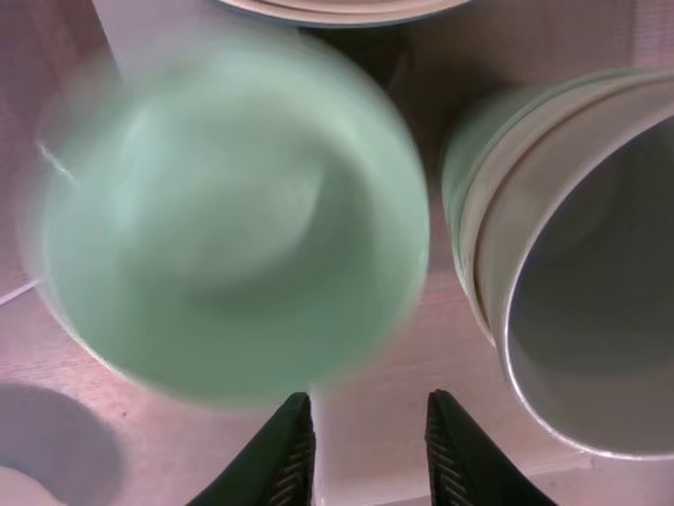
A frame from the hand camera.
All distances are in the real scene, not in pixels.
<question>Compute the norm of the vector from pixel 479,97 to pixel 487,33. A rough figure will do.</question>
<answer>The distance is about 1 in.</answer>
<question>what is distance between pixel 660,59 and pixel 152,66
A rough figure will do.</question>
<answer>Best guess: 8 in.</answer>
<question>In this image, which is closer: pixel 285,238 or pixel 176,24?</question>
<answer>It's pixel 176,24.</answer>
<question>distance camera pixel 479,97
A rough figure will do.</question>
<answer>Close to 7 in.</answer>
<question>Is pixel 570,234 at less than 3 in from the camera? Answer yes or no.</question>
<answer>No.</answer>
<question>Say the depth of pixel 487,33. A rough figure will do.</question>
<answer>I'd say 7 in.</answer>
